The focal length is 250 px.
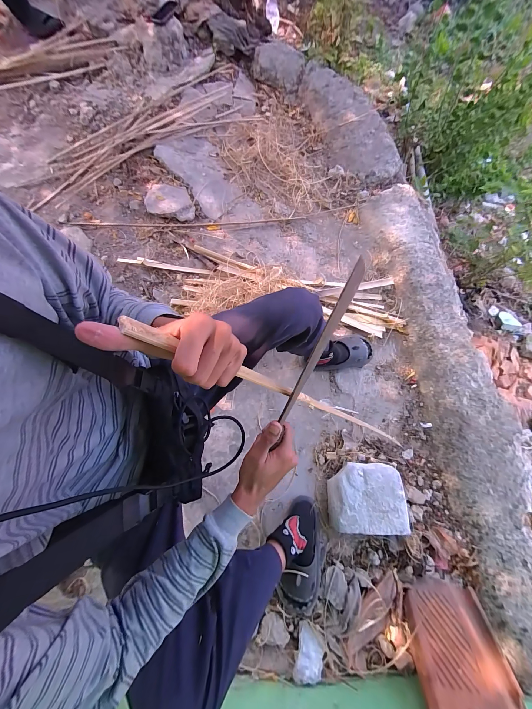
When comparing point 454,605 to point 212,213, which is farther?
point 212,213

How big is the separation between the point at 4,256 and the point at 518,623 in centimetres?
140.9

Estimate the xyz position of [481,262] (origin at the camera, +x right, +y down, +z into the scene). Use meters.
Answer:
(1.247, -0.533, 1.476)

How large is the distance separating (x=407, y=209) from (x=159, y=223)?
45.82 inches

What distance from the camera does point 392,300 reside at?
113.2 centimetres

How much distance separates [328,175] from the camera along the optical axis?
1.316 m

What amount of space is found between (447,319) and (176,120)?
1625mm

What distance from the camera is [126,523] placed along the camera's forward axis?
0.329 meters

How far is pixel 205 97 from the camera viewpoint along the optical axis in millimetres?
1364

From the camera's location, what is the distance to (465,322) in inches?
42.42

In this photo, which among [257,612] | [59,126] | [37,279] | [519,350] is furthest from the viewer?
[519,350]

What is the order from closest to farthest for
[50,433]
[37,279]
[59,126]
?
1. [37,279]
2. [50,433]
3. [59,126]

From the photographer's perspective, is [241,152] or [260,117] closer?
[241,152]

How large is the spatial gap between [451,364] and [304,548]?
839 mm

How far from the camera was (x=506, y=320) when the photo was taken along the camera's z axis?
65.03 inches

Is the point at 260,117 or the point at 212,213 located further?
the point at 260,117

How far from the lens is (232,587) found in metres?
0.598

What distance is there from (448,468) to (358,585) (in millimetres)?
499

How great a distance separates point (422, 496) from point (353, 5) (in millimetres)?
2674

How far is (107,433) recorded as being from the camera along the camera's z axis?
1.421 feet

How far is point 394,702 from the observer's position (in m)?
0.648

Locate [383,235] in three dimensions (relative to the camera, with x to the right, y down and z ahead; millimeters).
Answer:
(555, -562, 1201)

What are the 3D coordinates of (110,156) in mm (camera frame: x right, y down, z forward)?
(-779, -991, 1274)
